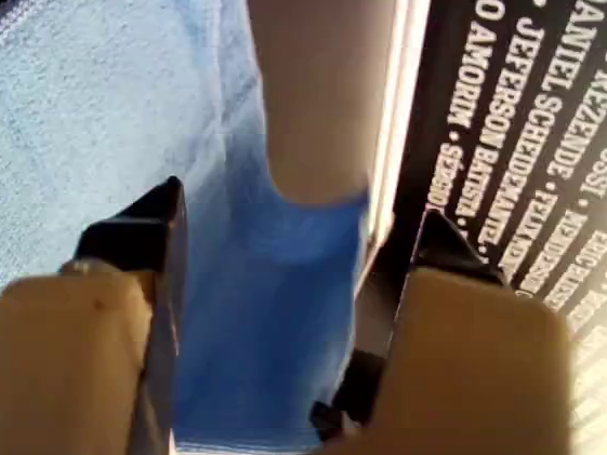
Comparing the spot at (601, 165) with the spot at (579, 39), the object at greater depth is the spot at (601, 165).
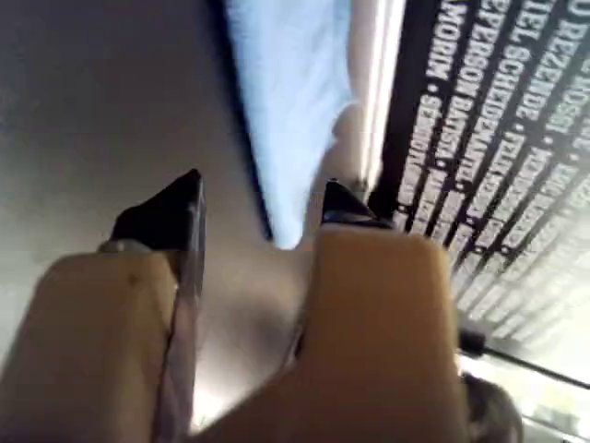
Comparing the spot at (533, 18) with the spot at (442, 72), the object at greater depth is the spot at (442, 72).
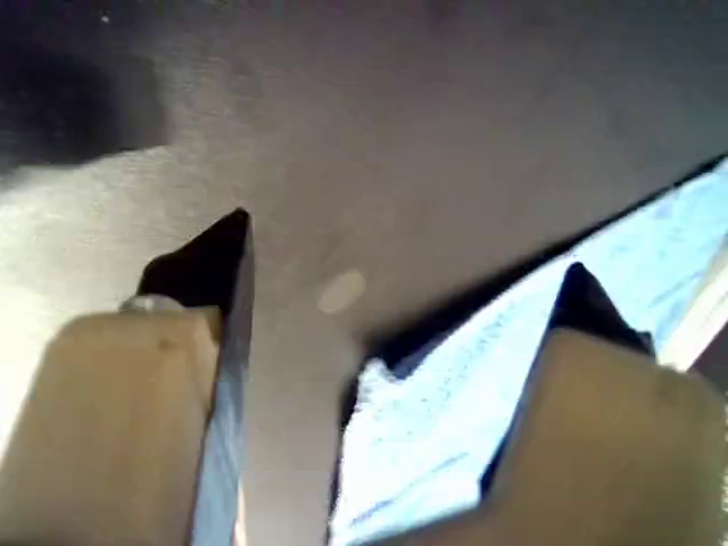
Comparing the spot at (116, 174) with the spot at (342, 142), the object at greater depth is the spot at (342, 142).
